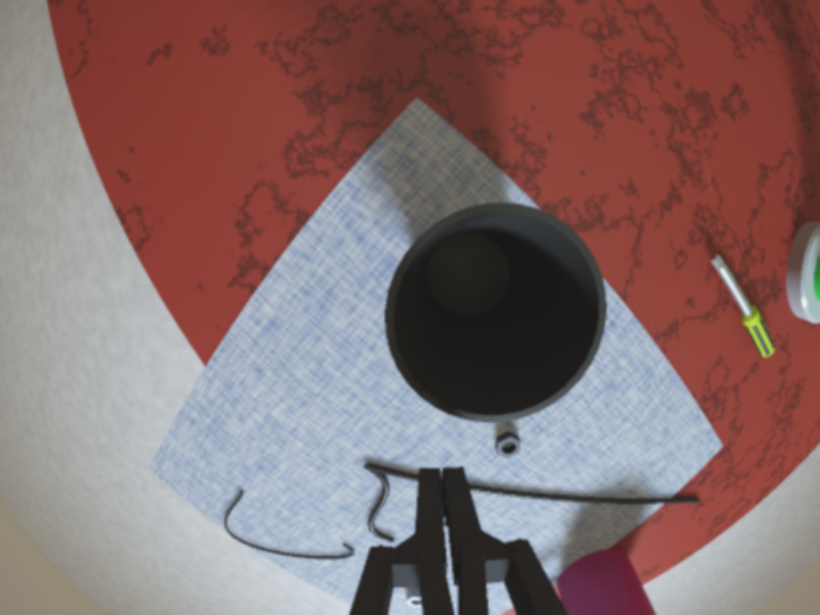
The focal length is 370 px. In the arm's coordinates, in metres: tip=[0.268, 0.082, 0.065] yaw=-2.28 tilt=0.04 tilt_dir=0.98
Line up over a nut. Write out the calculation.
Nut: pixel (510, 449)
Going straight down, the gripper lands at: (436, 384)
Gap right in the picture ≈ 0.052 m
Gap up in the picture ≈ -0.050 m
Picture right, in the arm's axes = (cos(yaw), sin(yaw)) = (cos(-2.28), sin(-2.28)) = (-0.651, -0.759)
Picture up, in the arm's axes = (-sin(yaw), cos(yaw)) = (0.759, -0.651)
Move = gap right × picture right + gap up × picture up = 0.052 × (-0.651, -0.759) + (-0.050) × (0.759, -0.651) = (-0.072, -0.007) m
New position = tip + move = (0.268, 0.082) + (-0.072, -0.007) = (0.196, 0.075) m
Distance to move = √((-0.072)² + (-0.007)²) = 0.072 m
Already lined up (within 0.02 m)? 0.072 ≥ 0.02, so no
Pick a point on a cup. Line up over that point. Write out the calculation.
Cup: pixel (495, 313)
Going straight down, the gripper lands at: (436, 384)
Gap right in the picture ≈ 0.032 m
Gap up in the picture ≈ 0.050 m
Picture right, in the arm's axes = (cos(yaw), sin(yaw)) = (cos(-2.28), sin(-2.28)) = (-0.651, -0.759)
Picture up, in the arm's axes = (-sin(yaw), cos(yaw)) = (0.759, -0.651)
Move = gap right × picture right + gap up × picture up = 0.032 × (-0.651, -0.759) + 0.050 × (0.759, -0.651) = (0.017, -0.057) m
New position = tip + move = (0.268, 0.082) + (0.017, -0.057) = (0.285, 0.025) m
Distance to move = √(0.017² + (-0.057)²) = 0.059 m
Already lined up (within 0.02 m)? 0.059 ≥ 0.02, so no
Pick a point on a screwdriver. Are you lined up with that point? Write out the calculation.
Screwdriver: pixel (747, 313)
Going straight down, the gripper lands at: (436, 384)
Gap right in the picture ≈ 0.239 m
Gap up in the picture ≈ 0.048 m
Picture right, in the arm's axes = (cos(yaw), sin(yaw)) = (cos(-2.28), sin(-2.28)) = (-0.651, -0.759)
Picture up, in the arm's axes = (-sin(yaw), cos(yaw)) = (0.759, -0.651)
Move = gap right × picture right + gap up × picture up = 0.239 × (-0.651, -0.759) + 0.048 × (0.759, -0.651) = (-0.119, -0.213) m
New position = tip + move = (0.268, 0.082) + (-0.119, -0.213) = (0.149, -0.131) m
Distance to move = √((-0.119)² + (-0.213)²) = 0.244 m
Lined up (within 0.02 m)? 0.244 ≥ 0.02, so no
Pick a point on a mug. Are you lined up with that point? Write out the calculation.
Mug: pixel (602, 586)
Going straight down, the gripper lands at: (436, 384)
Gap right in the picture ≈ 0.151 m
Gap up in the picture ≈ -0.192 m
Picture right, in the arm's axes = (cos(yaw), sin(yaw)) = (cos(-2.28), sin(-2.28)) = (-0.651, -0.759)
Picture up, in the arm's axes = (-sin(yaw), cos(yaw)) = (0.759, -0.651)
Move = gap right × picture right + gap up × picture up = 0.151 × (-0.651, -0.759) + (-0.192) × (0.759, -0.651) = (-0.244, 0.010) m
New position = tip + move = (0.268, 0.082) + (-0.244, 0.010) = (0.024, 0.092) m
Distance to move = √((-0.244)² + 0.010²) = 0.244 m
Lined up (within 0.02 m)? 0.244 ≥ 0.02, so no
